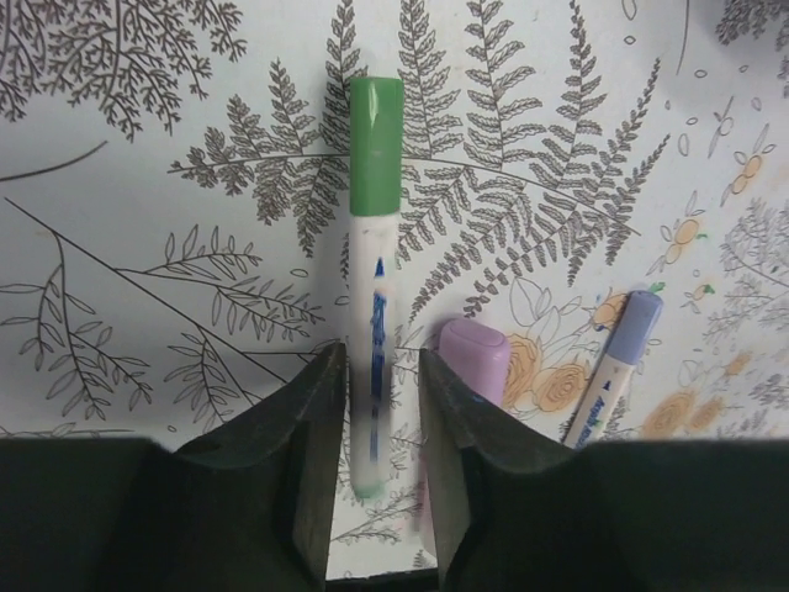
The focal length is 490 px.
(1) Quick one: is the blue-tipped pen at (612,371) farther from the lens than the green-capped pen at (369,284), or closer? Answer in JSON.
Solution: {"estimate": "farther"}
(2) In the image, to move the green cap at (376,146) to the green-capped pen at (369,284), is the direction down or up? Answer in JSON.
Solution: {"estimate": "down"}
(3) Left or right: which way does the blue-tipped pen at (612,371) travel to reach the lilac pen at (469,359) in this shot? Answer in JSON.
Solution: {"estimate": "left"}
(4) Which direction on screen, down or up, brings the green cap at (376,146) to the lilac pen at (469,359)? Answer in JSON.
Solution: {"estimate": "down"}
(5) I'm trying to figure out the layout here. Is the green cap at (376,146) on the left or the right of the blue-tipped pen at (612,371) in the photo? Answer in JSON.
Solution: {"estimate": "left"}
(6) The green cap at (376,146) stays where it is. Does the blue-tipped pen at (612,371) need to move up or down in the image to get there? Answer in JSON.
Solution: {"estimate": "up"}
